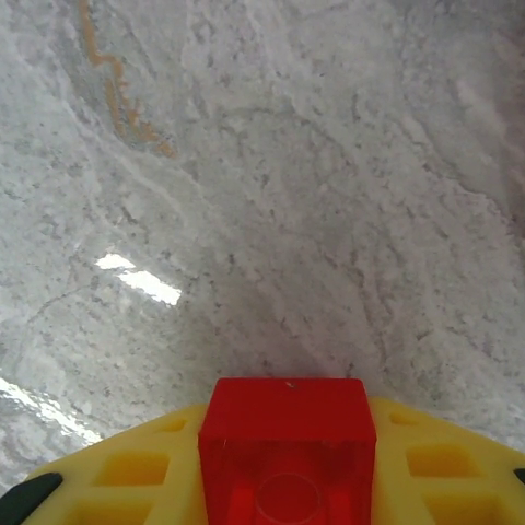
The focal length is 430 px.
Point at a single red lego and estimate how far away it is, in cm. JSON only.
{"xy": [287, 424], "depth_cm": 7.1}
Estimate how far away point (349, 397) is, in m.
0.078
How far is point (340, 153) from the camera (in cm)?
8.4
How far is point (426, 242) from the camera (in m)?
0.088
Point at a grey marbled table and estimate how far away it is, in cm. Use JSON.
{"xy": [258, 196], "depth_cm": 8.7}
